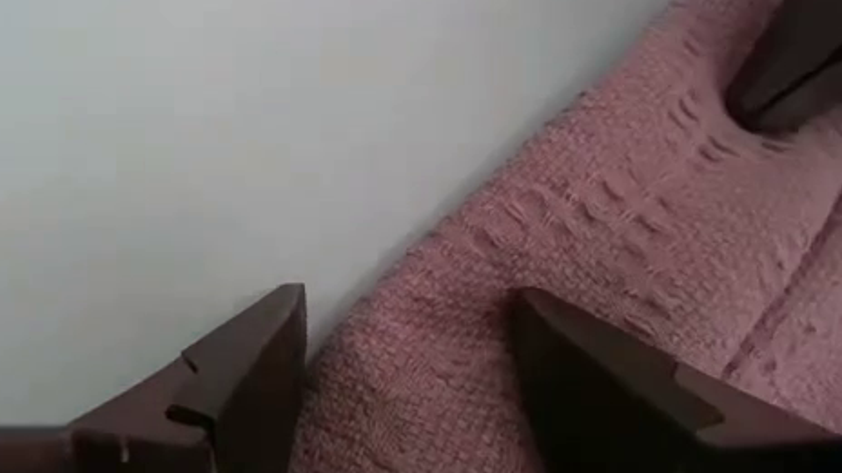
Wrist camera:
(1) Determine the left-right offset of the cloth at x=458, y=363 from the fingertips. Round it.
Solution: Roughly 1 cm to the right.
